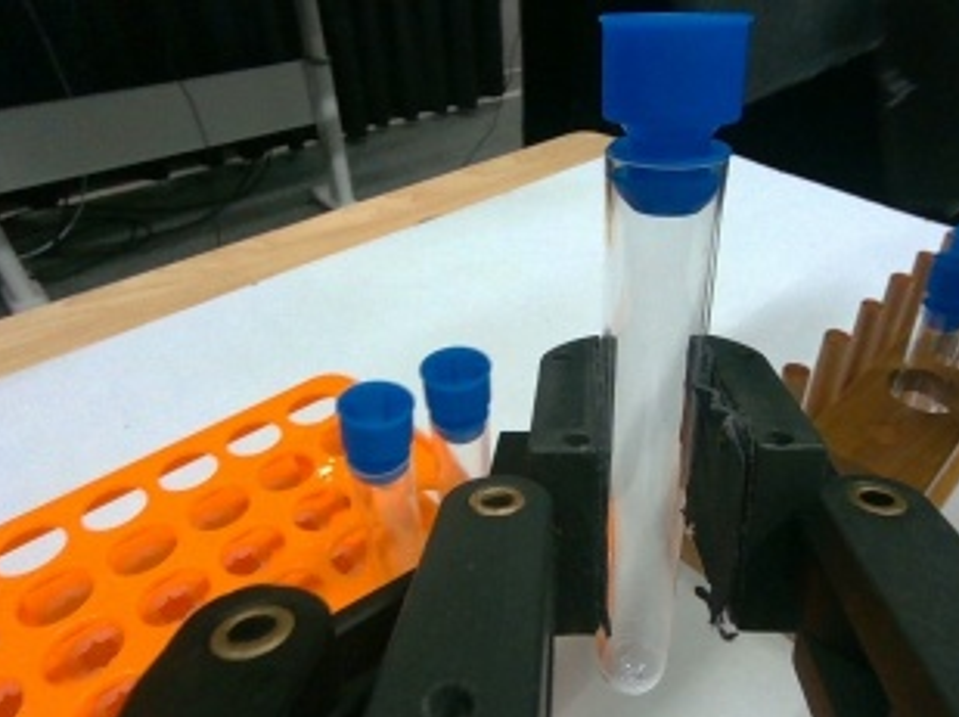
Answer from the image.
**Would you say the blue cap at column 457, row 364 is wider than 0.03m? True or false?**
False

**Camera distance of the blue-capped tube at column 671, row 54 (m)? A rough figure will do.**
The picture puts the blue-capped tube at column 671, row 54 at a depth of 0.06m.

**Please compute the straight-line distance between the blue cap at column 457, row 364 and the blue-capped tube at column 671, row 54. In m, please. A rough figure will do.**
Measured point to point, the blue cap at column 457, row 364 and the blue-capped tube at column 671, row 54 are 0.11m apart.

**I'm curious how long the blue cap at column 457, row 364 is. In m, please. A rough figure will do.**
The length of the blue cap at column 457, row 364 is about 0.02m.

